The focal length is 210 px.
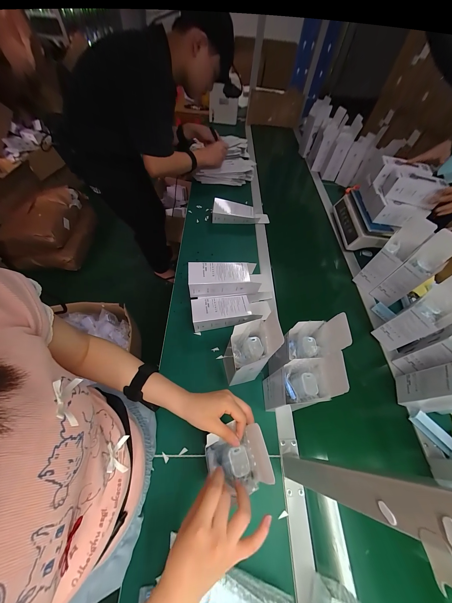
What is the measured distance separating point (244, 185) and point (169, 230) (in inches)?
26.29

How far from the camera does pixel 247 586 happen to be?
0.337m

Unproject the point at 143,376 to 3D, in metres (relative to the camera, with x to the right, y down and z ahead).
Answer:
(-0.136, 0.123, 0.351)

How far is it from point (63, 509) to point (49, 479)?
0.028 metres

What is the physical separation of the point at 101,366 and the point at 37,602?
0.237 meters

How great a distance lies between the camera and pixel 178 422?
0.513m

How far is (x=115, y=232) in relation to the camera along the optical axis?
1.663 metres

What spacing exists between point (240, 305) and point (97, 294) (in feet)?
6.172

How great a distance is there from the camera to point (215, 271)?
566 millimetres

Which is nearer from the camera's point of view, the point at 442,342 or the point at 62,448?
the point at 62,448

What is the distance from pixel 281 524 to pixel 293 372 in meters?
0.289

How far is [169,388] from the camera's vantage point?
0.348 m

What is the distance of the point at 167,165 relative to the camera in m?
0.842

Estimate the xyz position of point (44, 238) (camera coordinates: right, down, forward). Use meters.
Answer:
(-1.198, -0.413, 1.404)

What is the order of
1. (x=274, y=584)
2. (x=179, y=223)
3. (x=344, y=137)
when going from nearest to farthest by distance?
(x=274, y=584), (x=344, y=137), (x=179, y=223)

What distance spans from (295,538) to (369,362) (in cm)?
49.5

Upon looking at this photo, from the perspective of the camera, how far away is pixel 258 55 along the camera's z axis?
3.728ft

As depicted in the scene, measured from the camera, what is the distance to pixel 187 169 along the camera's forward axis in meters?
0.887

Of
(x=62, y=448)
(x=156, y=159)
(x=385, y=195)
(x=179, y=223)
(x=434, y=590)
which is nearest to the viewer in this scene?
(x=62, y=448)

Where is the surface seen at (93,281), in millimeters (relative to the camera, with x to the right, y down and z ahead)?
(-1207, -179, 1947)

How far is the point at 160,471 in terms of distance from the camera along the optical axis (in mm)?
449

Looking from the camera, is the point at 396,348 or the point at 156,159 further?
the point at 156,159
